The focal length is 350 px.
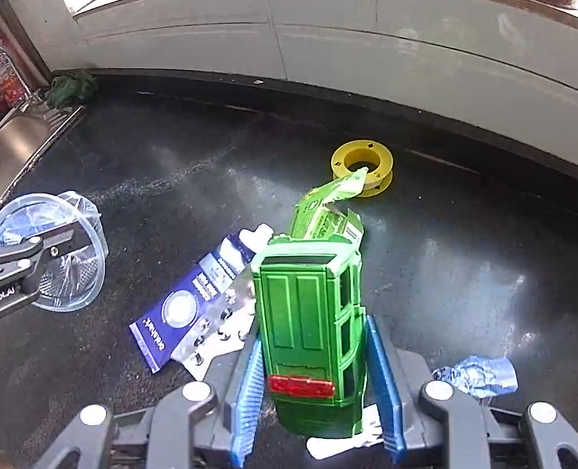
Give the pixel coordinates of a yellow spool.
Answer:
(362, 166)

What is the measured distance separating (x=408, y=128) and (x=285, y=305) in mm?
270

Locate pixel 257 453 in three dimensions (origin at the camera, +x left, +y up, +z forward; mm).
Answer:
(25, -154, 211)

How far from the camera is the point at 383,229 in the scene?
28.9cm

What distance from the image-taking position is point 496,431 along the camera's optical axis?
0.059m

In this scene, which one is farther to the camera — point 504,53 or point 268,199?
point 268,199

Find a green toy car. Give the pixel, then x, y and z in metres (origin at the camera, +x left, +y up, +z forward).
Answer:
[311,322], at (-0.006, -0.025, 0.098)

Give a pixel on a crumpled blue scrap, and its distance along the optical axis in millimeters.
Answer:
(477, 374), 181 millimeters

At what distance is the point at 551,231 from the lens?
0.249 meters

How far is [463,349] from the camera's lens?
8.66 inches

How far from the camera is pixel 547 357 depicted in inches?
7.76

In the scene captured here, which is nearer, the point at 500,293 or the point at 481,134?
the point at 500,293

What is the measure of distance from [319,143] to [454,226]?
165 millimetres

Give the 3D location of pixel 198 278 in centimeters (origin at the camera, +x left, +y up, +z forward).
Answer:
(7.7, -3.6, 28.8)

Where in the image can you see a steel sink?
(3, 147)

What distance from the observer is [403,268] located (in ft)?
0.872

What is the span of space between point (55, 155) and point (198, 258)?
1.353 feet

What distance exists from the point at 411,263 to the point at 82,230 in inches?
9.39

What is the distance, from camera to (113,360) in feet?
0.898

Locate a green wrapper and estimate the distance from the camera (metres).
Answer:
(325, 209), 0.260 metres

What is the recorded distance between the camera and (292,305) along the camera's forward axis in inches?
3.91

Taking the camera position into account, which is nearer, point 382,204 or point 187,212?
point 382,204
